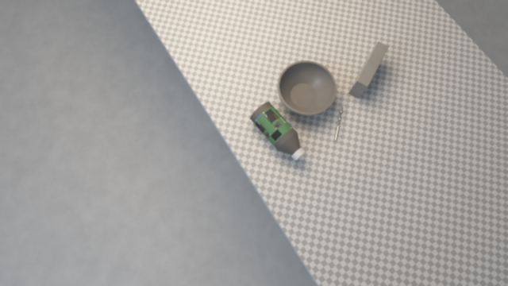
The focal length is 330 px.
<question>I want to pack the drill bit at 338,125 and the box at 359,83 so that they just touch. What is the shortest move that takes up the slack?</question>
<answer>About 1.7 in</answer>
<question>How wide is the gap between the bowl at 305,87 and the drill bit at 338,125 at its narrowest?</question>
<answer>About 1.5 in</answer>
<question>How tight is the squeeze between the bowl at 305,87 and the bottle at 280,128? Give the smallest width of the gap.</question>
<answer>About 0.8 in</answer>
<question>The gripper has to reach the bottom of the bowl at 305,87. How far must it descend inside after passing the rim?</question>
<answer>About 1.8 in</answer>
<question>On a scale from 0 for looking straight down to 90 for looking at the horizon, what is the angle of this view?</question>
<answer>About 16°</answer>
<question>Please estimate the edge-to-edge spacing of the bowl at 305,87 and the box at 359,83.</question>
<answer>About 1.6 in</answer>
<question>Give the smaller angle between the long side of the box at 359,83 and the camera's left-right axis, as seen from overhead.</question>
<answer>About 60°</answer>
